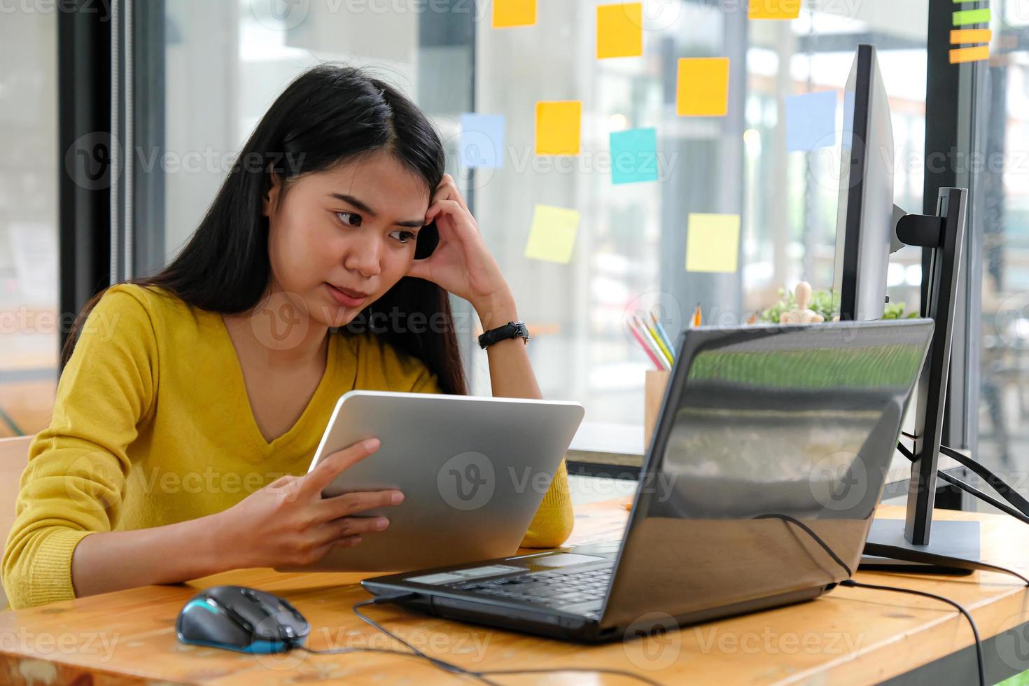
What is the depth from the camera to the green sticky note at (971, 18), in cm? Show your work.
Opposite edges: (952, 19), (991, 15)
Actual span across the line of sight ≈ 5.0 cm
Span in the image = √((991 − 952)² + (19 − 15)²) = 39 px
Focal length ≈ 3140 px
Depth = focal length × actual span ÷ span in the image = 3140 × 5.0 ÷ 39 = 402.6 cm
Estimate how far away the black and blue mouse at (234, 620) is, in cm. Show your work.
Opposite edges: (180, 610), (309, 630)
Actual span across the line of sight ≈ 9.8 cm
Span in the image = √((309 − 180)² + (630 − 610)²) = 131 px
Depth = focal length × actual span ÷ span in the image = 3140 × 9.8 ÷ 131 = 234.9 cm
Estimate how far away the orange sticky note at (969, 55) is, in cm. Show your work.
Opposite edges: (949, 57), (989, 52)
Actual span across the line of sight ≈ 5.2 cm
Span in the image = √((989 − 949)² + (57 − 52)²) = 40 px
Depth = focal length × actual span ÷ span in the image = 3140 × 5.2 ÷ 40 = 408.2 cm
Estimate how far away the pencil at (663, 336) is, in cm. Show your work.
Opposite edges: (649, 314), (673, 362)
Actual span across the line of sight ≈ 7.0 cm
Span in the image = √((673 − 649)² + (362 − 314)²) = 54 px
Depth = focal length × actual span ÷ span in the image = 3140 × 7.0 ÷ 54 = 407.0 cm
